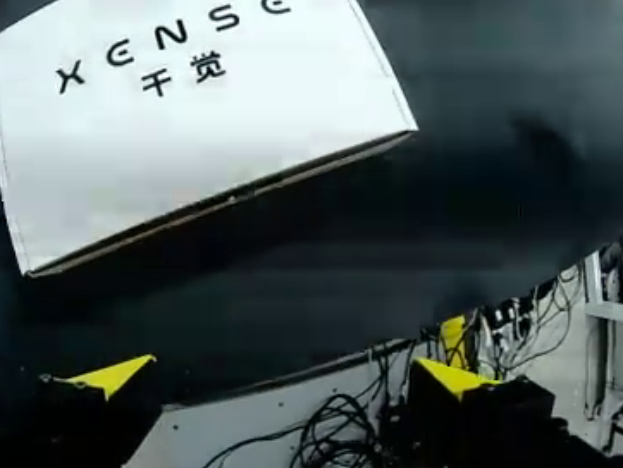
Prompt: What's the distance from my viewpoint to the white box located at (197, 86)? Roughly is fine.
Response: 0.15m

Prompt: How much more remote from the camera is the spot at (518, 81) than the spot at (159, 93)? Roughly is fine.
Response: 0.09m

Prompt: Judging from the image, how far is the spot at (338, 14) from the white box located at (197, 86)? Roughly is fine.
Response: 0.08m

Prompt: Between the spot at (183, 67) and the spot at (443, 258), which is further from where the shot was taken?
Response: the spot at (443, 258)

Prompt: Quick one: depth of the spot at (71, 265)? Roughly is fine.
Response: 0.16m

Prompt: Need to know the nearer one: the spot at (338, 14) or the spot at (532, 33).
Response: the spot at (338, 14)

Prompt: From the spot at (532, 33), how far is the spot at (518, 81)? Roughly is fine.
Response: 0.07m

